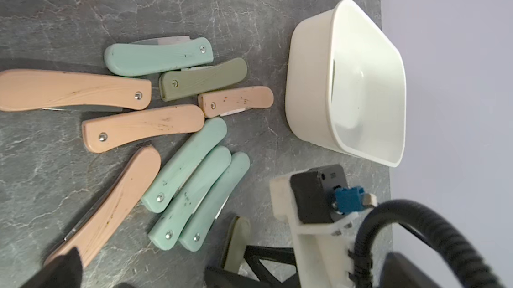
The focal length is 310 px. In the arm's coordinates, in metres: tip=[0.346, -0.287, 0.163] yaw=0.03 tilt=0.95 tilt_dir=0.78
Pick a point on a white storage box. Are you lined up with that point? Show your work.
White storage box: pixel (346, 73)
Spot straight below the gripper: (61, 204)
Gap right in the image: about 0.409 m
Gap up in the image: about 0.133 m
Image right, in the arm's axes = (cos(yaw), sin(yaw)) = (cos(0.03), sin(0.03)) = (1.000, 0.030)
Image up, in the arm's axes = (-sin(yaw), cos(yaw)) = (-0.030, 1.000)
Move = gap right * image right + gap up * image up = 0.409 * (1.000, 0.030) + 0.133 * (-0.030, 1.000) = (0.405, 0.145) m
Target = tip + move = (0.346, -0.287) + (0.405, 0.145) = (0.751, -0.142) m
Length of the move = sqrt(0.405^2 + 0.145^2) = 0.430 m
Lined up (within 0.02 m)? 0.430 >= 0.02, so no
